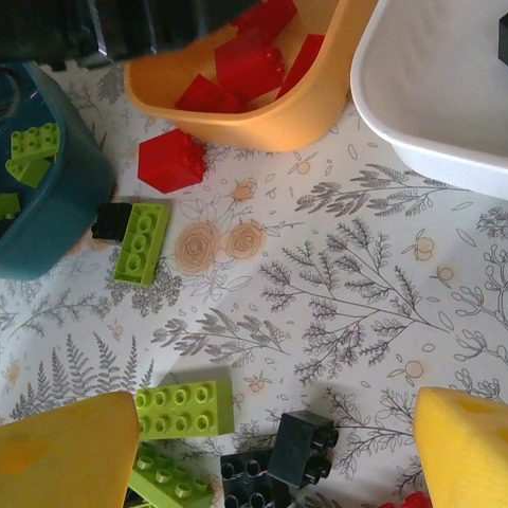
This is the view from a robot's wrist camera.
If you convert top-origin pixel y to y-up coordinates using y' = height - y, which has the smaller y', the stray red brick seen at (170,160) or the green brick seen at (141,241)?
the green brick
Would the stray red brick seen at (170,160) have to move leftward in the picture to reach its centre?
no
Which vertical line of a 3x3 composition grid lies closer to the stray red brick seen at (170,160): left or right?
left
